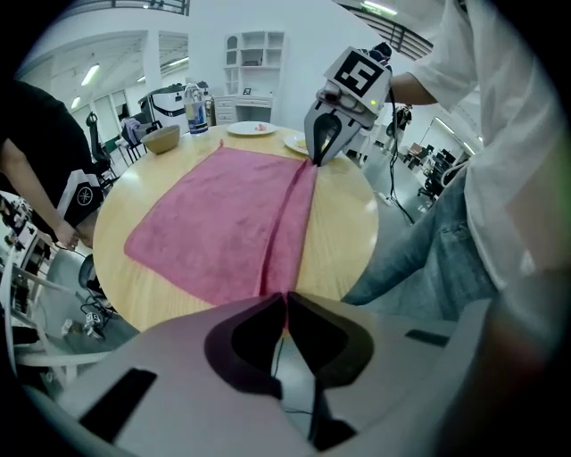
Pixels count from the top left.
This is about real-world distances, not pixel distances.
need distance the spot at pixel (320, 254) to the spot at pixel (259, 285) 7.6cm
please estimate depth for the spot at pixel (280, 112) 205.8cm
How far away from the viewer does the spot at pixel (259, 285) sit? 13.3cm
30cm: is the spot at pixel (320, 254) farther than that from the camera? nope
